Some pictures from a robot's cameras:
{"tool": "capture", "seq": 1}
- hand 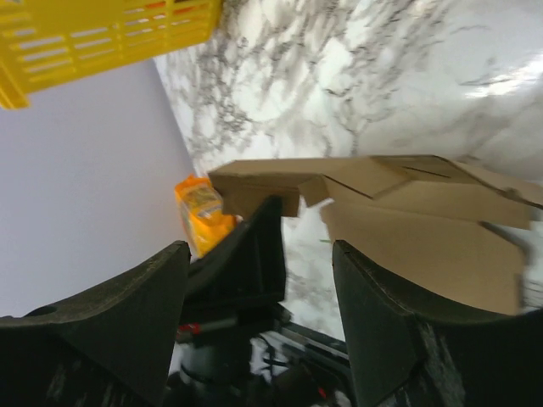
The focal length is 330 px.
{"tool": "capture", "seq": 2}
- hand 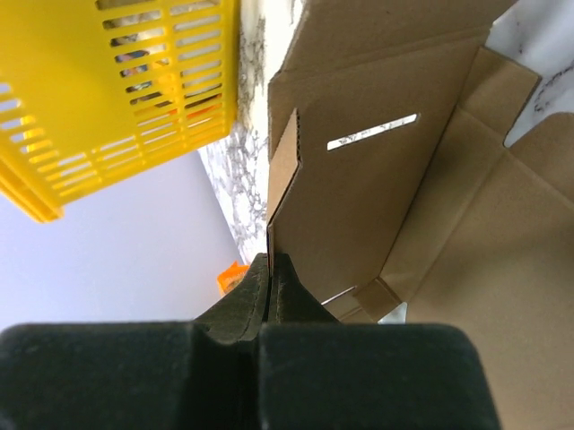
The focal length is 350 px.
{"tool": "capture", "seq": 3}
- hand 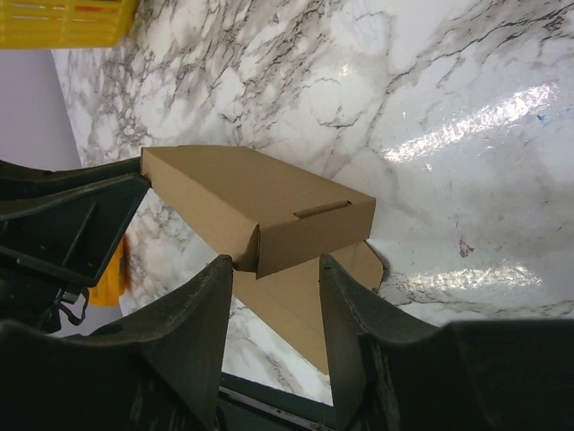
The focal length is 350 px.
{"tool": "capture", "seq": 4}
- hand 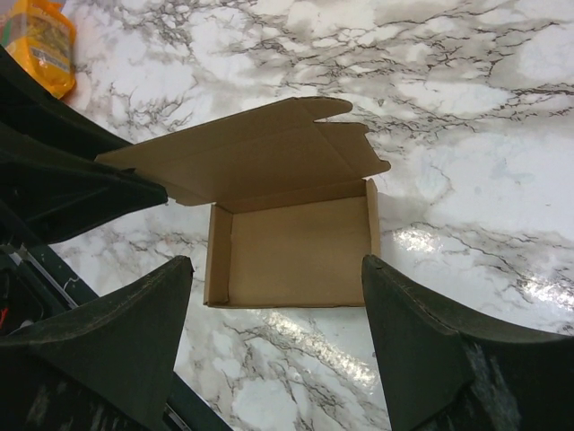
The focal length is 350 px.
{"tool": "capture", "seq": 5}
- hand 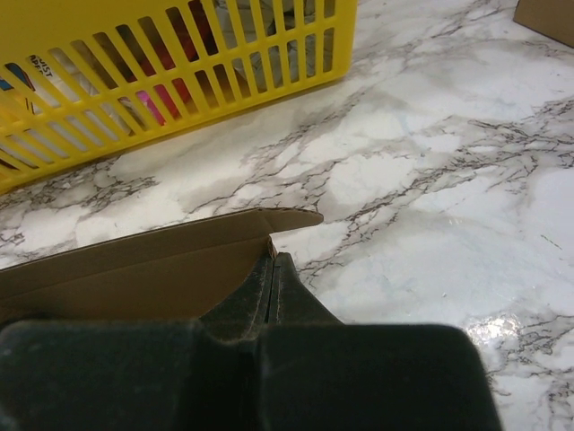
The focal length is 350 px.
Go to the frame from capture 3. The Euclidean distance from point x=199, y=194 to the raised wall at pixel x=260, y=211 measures 39mm.
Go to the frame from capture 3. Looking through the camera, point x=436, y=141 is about 168mm away.
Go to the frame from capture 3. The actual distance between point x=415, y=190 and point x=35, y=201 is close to 226mm.
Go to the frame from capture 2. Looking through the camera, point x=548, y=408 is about 140mm away.
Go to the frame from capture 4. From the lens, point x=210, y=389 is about 280mm away.
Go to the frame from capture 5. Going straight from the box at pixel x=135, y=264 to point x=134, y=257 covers 5mm.
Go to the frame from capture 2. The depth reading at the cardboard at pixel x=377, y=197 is 156mm.
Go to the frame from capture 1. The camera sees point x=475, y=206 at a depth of 174mm.
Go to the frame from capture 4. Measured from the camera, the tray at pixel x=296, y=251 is 271mm away.
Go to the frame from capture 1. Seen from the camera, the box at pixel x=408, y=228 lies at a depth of 221mm.
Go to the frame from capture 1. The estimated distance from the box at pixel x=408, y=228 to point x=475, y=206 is 52mm.
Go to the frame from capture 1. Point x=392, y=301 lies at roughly 80mm from the camera.
